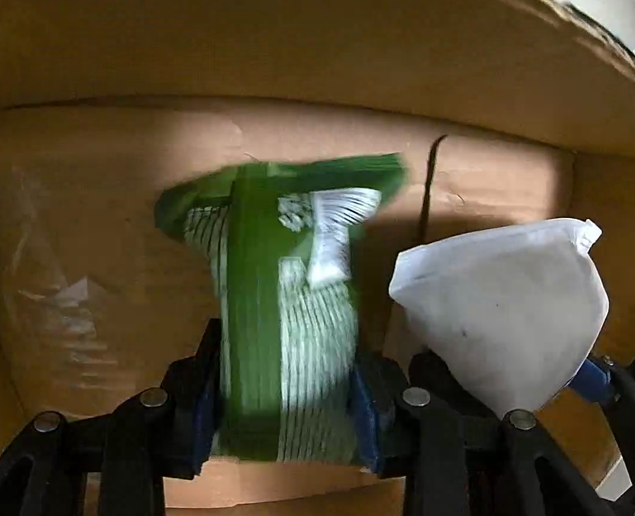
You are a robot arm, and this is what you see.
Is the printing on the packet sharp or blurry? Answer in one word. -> Blurry
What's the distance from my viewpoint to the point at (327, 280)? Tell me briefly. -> Close to 98 millimetres.
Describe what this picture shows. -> Black gripper fingers with blue pads reach into a cardboard box, around a green and white packet and next to a plain white pouch-like item.
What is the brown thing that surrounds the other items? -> It is a cardboard box.
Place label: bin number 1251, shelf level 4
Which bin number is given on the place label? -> The bin number is 1251.
